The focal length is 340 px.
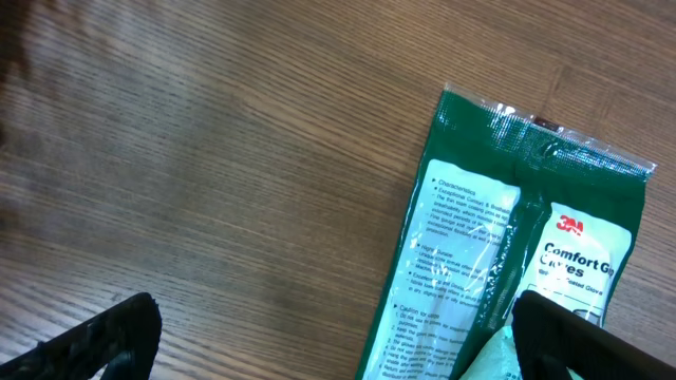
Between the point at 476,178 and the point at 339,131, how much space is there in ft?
0.25

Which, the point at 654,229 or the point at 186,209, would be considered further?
the point at 654,229

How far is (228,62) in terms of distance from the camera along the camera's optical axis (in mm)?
179

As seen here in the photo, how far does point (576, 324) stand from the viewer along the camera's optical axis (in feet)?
0.24

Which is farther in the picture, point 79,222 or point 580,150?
point 580,150

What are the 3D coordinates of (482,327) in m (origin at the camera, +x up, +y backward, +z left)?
(-0.074, -0.185, -0.078)

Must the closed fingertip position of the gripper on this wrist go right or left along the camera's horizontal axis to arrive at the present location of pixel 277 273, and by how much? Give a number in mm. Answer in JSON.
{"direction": "left", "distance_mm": 32}

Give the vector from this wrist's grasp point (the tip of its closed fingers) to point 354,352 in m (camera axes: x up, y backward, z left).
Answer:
(-0.056, -0.095, -0.010)

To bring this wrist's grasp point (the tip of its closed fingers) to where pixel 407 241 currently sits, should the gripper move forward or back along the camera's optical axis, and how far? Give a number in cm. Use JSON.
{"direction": "forward", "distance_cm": 8.4}

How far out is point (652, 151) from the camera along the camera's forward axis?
0.21 m

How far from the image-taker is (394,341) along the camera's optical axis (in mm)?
177

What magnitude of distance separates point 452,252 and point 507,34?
12.8 centimetres

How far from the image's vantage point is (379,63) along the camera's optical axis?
18.7 centimetres

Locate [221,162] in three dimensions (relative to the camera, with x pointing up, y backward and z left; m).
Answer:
(0.015, -0.180, 0.062)

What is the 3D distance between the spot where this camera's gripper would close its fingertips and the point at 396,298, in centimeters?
9.0

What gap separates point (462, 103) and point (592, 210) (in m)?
0.10

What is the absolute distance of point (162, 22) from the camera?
0.17 metres

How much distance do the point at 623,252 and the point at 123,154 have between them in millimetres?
281

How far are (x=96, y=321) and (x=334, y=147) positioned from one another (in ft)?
0.44

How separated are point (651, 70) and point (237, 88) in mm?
243

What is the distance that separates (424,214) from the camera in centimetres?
18.0

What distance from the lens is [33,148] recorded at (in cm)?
17.0

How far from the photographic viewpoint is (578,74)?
19.9 cm

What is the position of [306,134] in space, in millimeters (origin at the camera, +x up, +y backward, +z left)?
(30, -184, 17)
